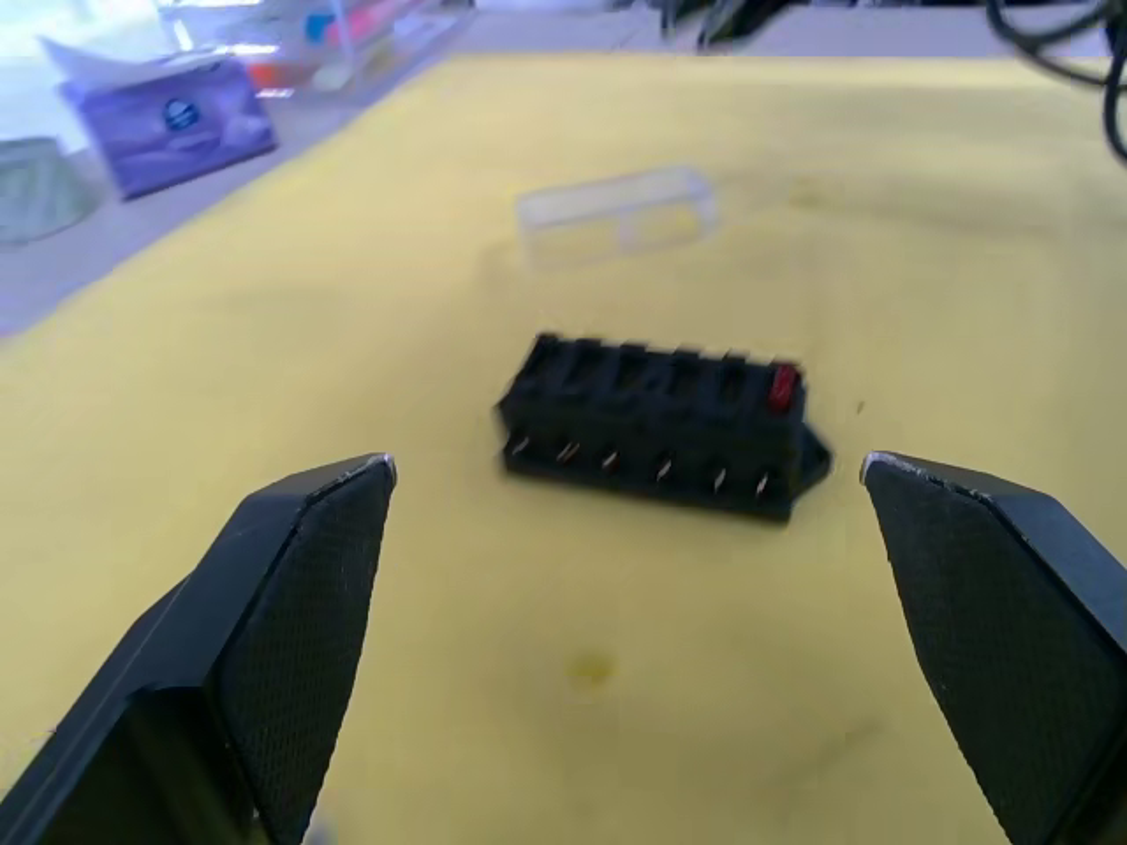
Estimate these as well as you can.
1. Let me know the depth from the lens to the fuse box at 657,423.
0.204 metres
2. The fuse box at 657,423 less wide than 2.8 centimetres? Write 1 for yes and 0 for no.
0
